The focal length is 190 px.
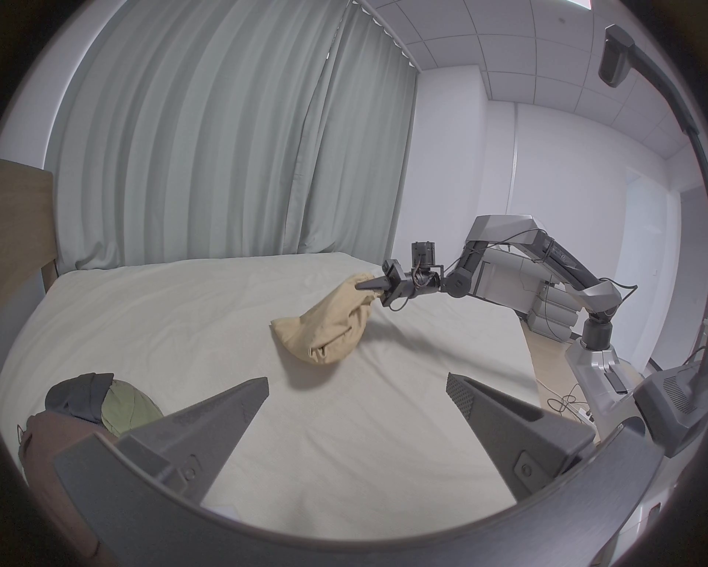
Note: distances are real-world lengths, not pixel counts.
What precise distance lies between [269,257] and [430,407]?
45.78 inches

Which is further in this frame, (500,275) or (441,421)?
(500,275)

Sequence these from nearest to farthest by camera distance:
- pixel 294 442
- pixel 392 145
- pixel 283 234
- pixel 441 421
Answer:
pixel 294 442
pixel 441 421
pixel 283 234
pixel 392 145

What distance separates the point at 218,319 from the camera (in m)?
0.423

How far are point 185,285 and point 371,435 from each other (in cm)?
74.2

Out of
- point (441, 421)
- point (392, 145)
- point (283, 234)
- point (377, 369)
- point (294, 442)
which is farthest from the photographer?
point (392, 145)

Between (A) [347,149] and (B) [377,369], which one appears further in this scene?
(A) [347,149]

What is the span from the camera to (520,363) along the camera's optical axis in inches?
17.36

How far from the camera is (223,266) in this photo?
83.2 centimetres

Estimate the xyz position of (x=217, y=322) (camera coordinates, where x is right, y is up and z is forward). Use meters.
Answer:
(-0.339, -0.095, 0.411)

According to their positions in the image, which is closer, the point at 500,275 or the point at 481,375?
the point at 481,375

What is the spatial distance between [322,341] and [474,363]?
0.415 metres

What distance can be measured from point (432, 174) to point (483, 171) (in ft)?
2.821

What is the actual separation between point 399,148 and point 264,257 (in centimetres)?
181.4

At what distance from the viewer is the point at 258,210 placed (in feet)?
3.575

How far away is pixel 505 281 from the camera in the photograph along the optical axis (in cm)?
210.2

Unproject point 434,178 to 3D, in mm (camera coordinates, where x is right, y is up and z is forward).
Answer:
(893, 1172, 1867)

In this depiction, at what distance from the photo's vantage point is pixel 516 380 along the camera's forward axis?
371mm

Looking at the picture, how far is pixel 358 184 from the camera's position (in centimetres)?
157.9

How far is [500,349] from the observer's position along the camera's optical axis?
0.515 m

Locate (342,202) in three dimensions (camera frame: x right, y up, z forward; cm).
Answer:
(-9.4, 68.2, 152.1)

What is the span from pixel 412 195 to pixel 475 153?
0.876 metres

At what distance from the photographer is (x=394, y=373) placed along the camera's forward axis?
37.7 centimetres
